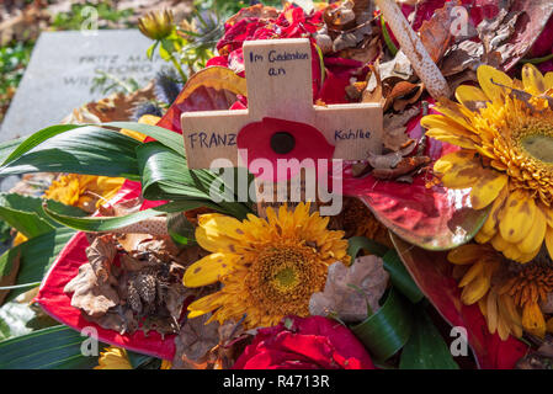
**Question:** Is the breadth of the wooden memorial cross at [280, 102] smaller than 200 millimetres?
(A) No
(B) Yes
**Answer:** (B) Yes

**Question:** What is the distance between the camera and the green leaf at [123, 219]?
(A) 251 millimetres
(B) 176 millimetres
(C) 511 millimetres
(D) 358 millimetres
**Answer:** (D) 358 millimetres

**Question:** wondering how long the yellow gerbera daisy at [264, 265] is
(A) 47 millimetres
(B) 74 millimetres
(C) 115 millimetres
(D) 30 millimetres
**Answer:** (B) 74 millimetres

